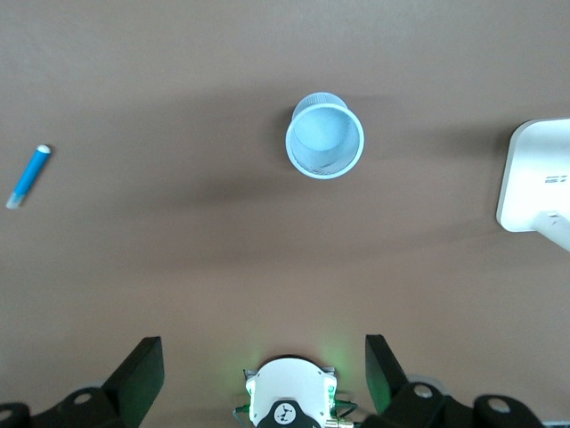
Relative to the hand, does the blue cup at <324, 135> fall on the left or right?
right
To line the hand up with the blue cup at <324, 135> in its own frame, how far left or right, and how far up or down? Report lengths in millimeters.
67 to the right / 133 up
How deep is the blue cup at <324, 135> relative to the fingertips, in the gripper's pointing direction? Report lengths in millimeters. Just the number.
337
